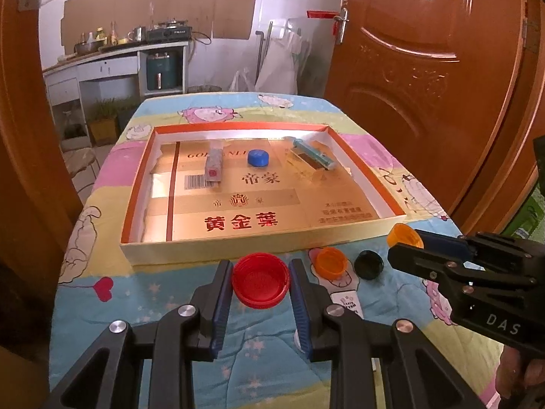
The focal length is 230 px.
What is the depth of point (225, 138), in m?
0.363
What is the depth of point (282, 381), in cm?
13.5
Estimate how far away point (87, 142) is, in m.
1.449
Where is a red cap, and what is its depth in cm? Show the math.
Location: (260, 279)
Edge pixels: (257, 252), (264, 309)
Size in the image = √((264 - 257)² + (309 - 252)²) = 57 px
Physical size ≈ 3.0 cm
Distance from the camera = focal length · physical size / size in the image = 230 · 3.0 / 57 = 12.1 cm
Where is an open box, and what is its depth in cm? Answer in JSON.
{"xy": [264, 241], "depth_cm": 19.9}
